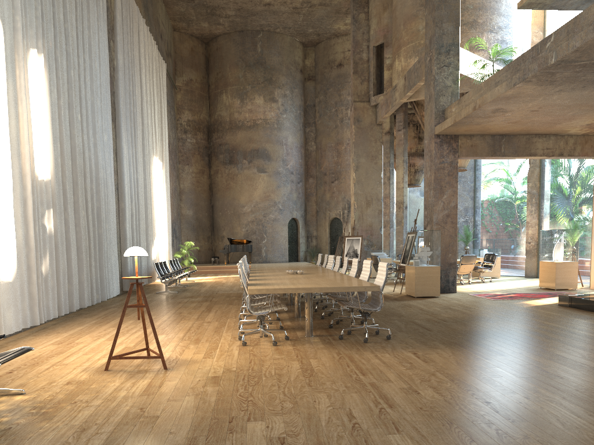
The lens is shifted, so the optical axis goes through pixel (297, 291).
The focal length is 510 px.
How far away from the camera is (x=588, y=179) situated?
3265 centimetres

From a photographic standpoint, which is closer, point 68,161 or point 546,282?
point 68,161

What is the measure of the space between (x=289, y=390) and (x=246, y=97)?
22938 mm

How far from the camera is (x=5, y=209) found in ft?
23.2

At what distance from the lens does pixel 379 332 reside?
286 inches

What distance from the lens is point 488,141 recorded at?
12403 millimetres

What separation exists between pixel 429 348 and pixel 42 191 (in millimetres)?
6550

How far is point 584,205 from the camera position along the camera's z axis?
120ft

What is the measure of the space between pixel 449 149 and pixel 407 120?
6.65 metres

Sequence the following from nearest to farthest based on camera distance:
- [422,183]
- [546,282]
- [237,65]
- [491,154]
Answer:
[491,154], [546,282], [237,65], [422,183]

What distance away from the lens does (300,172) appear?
26.5 meters

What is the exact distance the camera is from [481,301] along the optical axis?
35.8 feet

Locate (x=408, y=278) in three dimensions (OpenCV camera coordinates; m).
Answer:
(2.65, -0.31, 12.14)

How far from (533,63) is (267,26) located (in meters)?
19.3

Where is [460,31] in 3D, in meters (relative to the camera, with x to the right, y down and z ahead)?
(4.79, -7.60, 14.89)

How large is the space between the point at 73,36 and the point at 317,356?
8.47 metres

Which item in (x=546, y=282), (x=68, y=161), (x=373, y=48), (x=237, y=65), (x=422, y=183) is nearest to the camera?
(x=68, y=161)

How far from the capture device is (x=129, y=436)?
11.3ft

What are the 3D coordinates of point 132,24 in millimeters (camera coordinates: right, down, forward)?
(-4858, -7905, 15059)

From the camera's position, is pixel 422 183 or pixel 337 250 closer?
pixel 337 250

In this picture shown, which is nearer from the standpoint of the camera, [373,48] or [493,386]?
[493,386]

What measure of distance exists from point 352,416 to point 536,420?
1.31 meters

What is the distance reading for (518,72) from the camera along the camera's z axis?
8.84m
